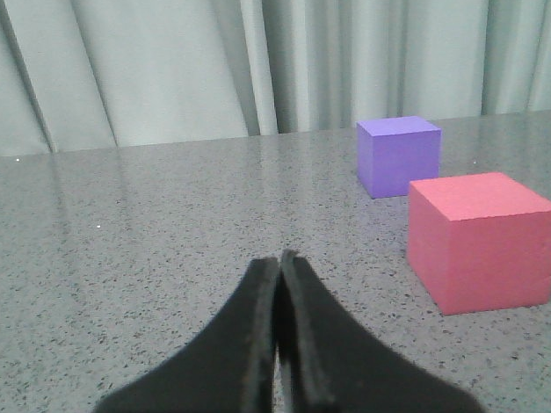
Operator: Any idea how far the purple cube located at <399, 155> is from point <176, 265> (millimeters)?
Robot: 212 mm
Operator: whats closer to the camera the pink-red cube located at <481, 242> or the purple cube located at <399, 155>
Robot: the pink-red cube
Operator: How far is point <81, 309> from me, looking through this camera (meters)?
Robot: 0.278 m
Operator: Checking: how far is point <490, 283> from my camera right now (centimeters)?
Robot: 23.7 cm
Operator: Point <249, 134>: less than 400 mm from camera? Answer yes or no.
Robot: no
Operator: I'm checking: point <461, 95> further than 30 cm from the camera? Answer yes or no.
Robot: yes
